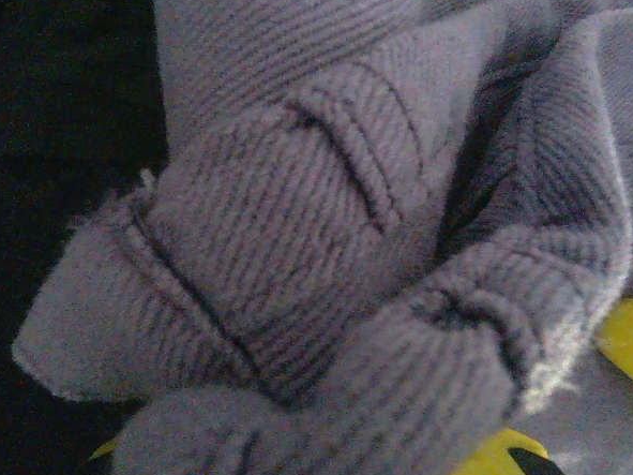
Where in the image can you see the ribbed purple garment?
(331,253)

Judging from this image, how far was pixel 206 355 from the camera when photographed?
0.214 feet

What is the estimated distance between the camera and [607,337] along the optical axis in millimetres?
110

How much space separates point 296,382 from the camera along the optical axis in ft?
0.22

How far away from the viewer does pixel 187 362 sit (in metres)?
0.07

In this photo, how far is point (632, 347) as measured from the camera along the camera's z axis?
10.7cm
